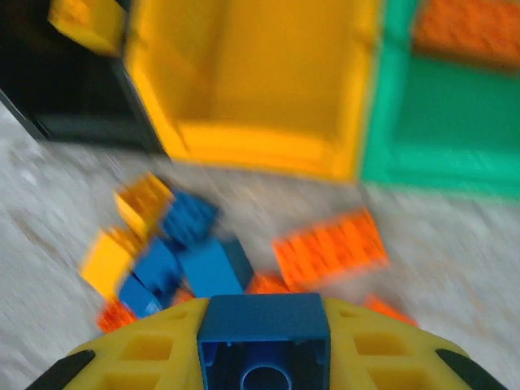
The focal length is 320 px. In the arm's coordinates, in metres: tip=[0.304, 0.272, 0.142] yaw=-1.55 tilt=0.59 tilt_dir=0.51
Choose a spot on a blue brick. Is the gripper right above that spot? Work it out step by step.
Blue brick: at (264, 337)
Spot straight below the gripper: (264, 315)
Offset right in the image: about 0.007 m
Offset up in the image: about 0.003 m
Image right, in the arm's axes = (cos(yaw), sin(yaw)) = (cos(-1.55), sin(-1.55)) = (0.021, -1.000)
Image up, in the arm's axes = (-sin(yaw), cos(yaw)) = (1.000, 0.021)
Move = offset right * image right + offset up * image up = 0.007 * (0.021, -1.000) + 0.003 * (1.000, 0.021) = (0.003, -0.007) m
New position = tip + move = (0.304, 0.272) + (0.003, -0.007) = (0.307, 0.265) m
Length of the move = sqrt(0.003^2 + (-0.007)^2) = 0.008 m
Lined up (within 0.02 m)? 0.008 < 0.02, so yes
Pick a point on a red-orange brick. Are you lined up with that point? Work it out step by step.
Red-orange brick: at (467, 28)
Spot straight below the gripper: (264, 315)
Offset right in the image: about 0.087 m
Offset up in the image: about 0.129 m
Image right, in the arm's axes = (cos(yaw), sin(yaw)) = (cos(-1.55), sin(-1.55)) = (0.021, -1.000)
Image up, in the arm's axes = (-sin(yaw), cos(yaw)) = (1.000, 0.021)
Move = offset right * image right + offset up * image up = 0.087 * (0.021, -1.000) + 0.129 * (1.000, 0.021) = (0.131, -0.084) m
New position = tip + move = (0.304, 0.272) + (0.131, -0.084) = (0.435, 0.188) m
Length of the move = sqrt(0.131^2 + (-0.084)^2) = 0.156 m
Lined up (within 0.02 m)? 0.156 >= 0.02, so no
